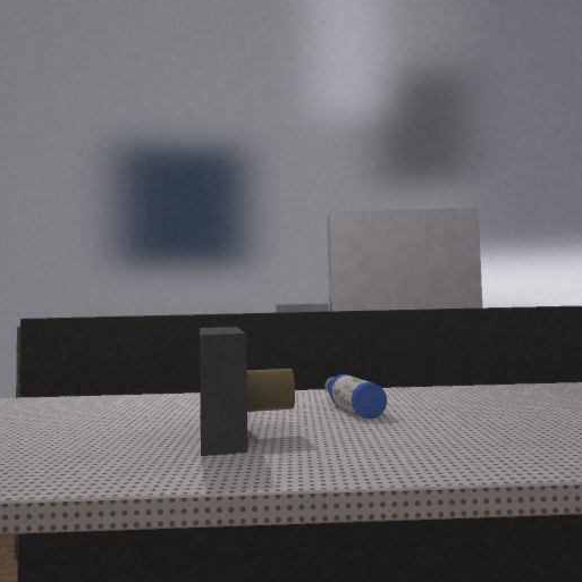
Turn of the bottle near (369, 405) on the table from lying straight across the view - 73°
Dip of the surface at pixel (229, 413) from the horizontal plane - 90°
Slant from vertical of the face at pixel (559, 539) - 0°
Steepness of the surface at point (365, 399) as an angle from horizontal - 90°
